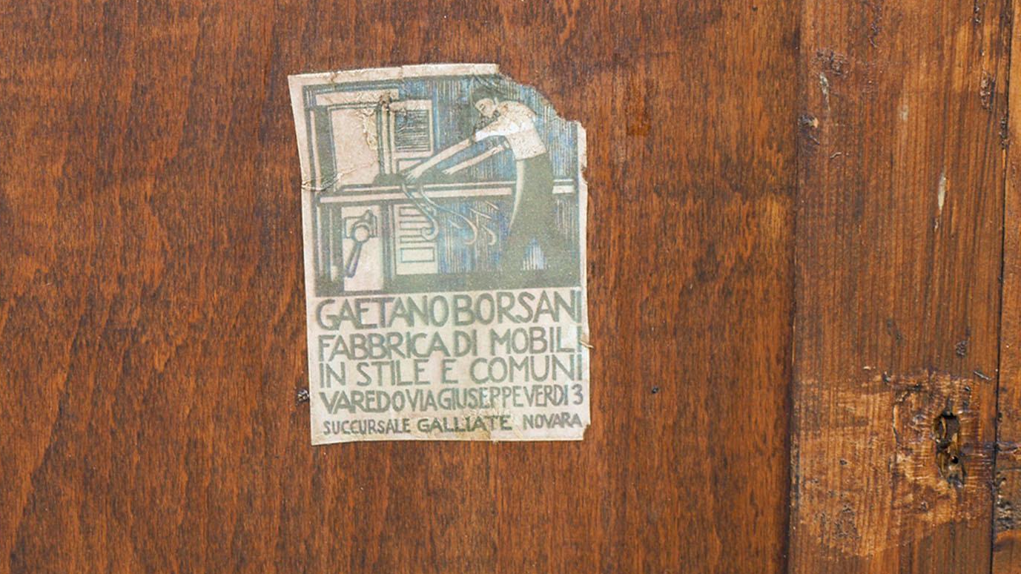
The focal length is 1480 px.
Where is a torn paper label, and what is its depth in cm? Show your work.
Location: (441, 256)
Edge pixels: (413, 67), (469, 438)
Apparent size = sqrt((469 - 413)^2 + (438 - 67)^2) = 375 px
Real size ≈ 8.4 cm
Depth = focal length * real size / apparent size = 1480 * 8.4 / 375 = 33.2 cm
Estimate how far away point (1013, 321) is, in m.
0.33
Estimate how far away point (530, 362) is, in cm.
33.5
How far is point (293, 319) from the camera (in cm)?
33.3
